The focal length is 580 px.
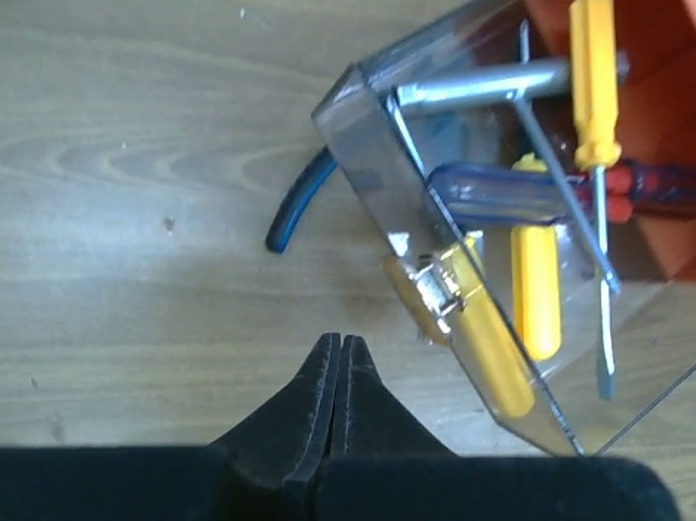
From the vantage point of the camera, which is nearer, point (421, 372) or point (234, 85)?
point (234, 85)

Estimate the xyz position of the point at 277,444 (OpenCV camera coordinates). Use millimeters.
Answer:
(-10, 25, 79)

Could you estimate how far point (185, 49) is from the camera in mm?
296

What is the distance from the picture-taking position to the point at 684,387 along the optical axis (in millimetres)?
384

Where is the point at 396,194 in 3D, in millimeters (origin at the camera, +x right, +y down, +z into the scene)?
(17, -24, 209)

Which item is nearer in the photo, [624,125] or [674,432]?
[624,125]

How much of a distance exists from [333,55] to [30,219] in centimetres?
17.4

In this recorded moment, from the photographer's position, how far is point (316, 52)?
12.39 inches

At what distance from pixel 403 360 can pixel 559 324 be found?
10.9cm

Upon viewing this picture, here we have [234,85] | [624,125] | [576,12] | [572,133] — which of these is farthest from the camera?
[234,85]

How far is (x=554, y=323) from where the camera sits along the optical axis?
237 millimetres

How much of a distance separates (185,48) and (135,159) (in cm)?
6.2

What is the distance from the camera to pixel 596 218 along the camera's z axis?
0.736 feet

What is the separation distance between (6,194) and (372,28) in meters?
0.204

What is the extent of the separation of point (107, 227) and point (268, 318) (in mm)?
91

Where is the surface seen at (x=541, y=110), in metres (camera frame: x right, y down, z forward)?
(0.085, -0.066, 0.253)

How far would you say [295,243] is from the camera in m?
0.311

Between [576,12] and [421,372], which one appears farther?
[421,372]

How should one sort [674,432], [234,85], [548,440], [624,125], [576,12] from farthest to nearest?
[674,432] > [234,85] > [624,125] > [576,12] > [548,440]

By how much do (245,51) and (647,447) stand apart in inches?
13.84

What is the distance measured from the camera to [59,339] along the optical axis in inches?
10.99

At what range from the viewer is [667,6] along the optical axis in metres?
0.265

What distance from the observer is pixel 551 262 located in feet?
0.778
